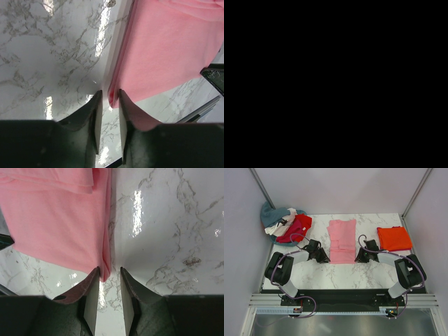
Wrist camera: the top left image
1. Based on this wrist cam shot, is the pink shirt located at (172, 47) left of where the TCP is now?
no
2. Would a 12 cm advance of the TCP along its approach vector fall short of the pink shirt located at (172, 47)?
no
